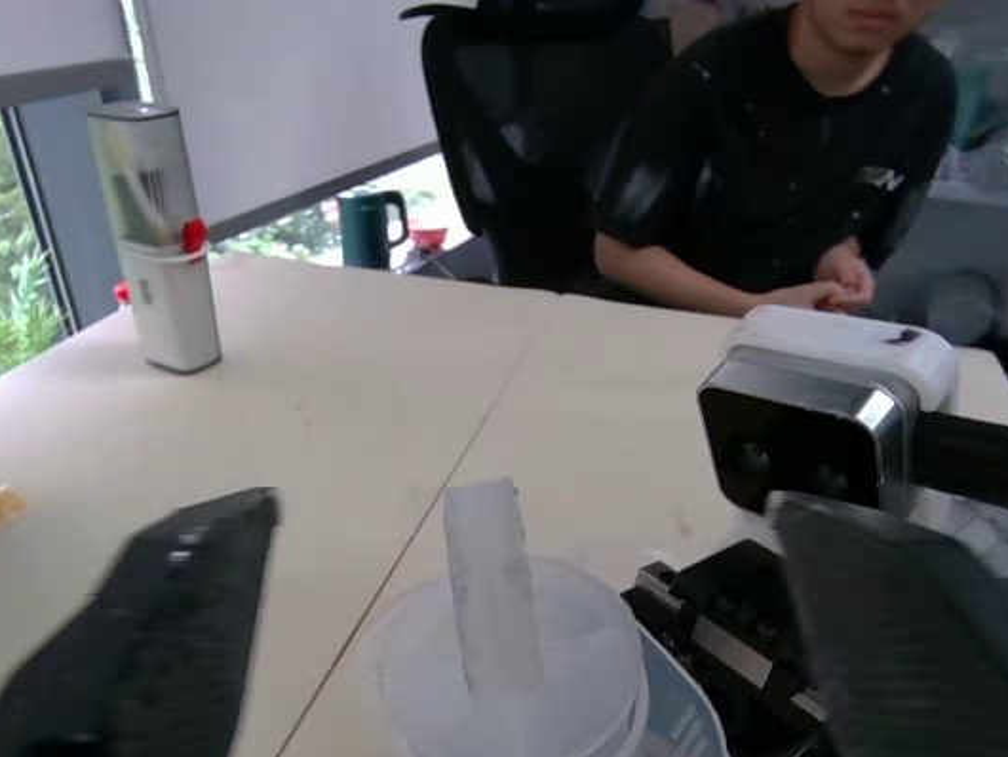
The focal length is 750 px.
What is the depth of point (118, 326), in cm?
64.4
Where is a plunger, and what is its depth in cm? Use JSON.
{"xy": [491, 592], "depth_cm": 11.4}
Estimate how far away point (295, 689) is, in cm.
33.7
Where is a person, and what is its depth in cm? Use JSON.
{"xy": [776, 153], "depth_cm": 93.6}
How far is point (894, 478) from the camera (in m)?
0.148
